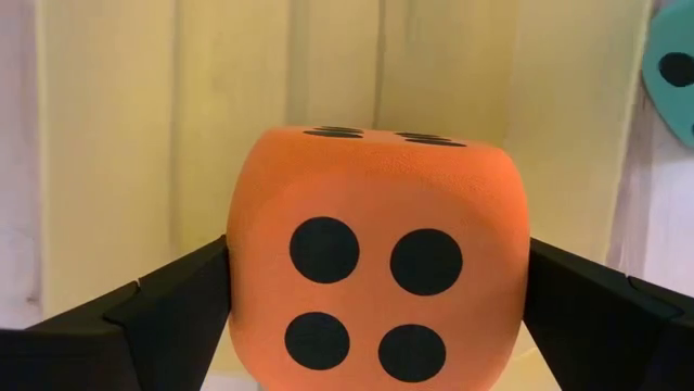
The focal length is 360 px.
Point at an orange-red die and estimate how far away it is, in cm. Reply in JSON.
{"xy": [380, 235], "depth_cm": 8.4}
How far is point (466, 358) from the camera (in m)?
0.09
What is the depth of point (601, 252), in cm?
18.3
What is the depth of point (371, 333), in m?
0.09
